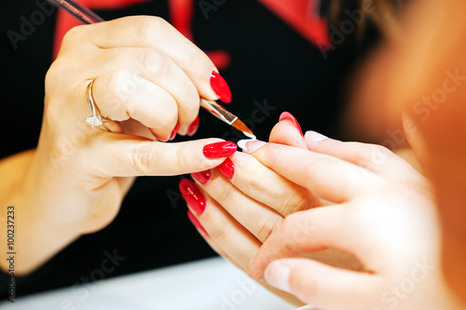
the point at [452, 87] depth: 24.0cm
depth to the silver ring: 26.2cm
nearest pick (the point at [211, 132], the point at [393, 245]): The point at [393, 245]
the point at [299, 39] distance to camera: 37.0cm
